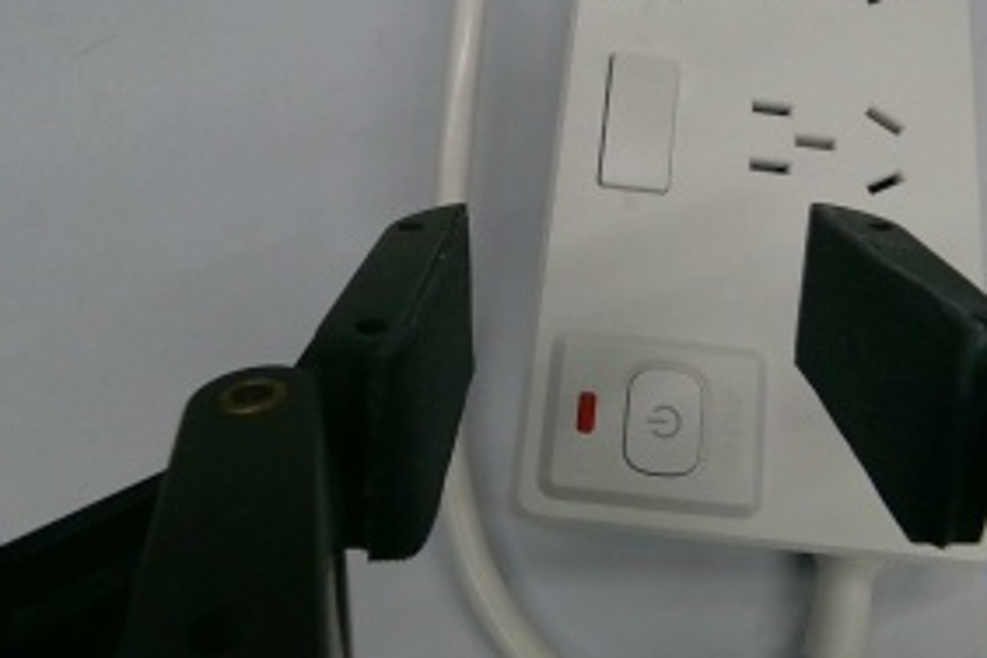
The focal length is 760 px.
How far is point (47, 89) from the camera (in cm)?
17.1
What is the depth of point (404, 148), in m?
0.172
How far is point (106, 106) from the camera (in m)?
0.171
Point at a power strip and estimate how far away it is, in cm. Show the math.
Pixel: (771, 78)
Endpoints: (554, 199), (974, 199)
Apparent size = 974 - 554 = 420 px
True size ~ 8.3 cm
Distance from the camera = focal length * true size / apparent size = 760 * 8.3 / 420 = 15.0 cm
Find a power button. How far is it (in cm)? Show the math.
Pixel: (663, 425)
Endpoints: (665, 369), (665, 474)
Apparent size = 474 - 369 = 105 px
True size ~ 1.8 cm
Distance from the camera = focal length * true size / apparent size = 760 * 1.8 / 105 = 13.0 cm
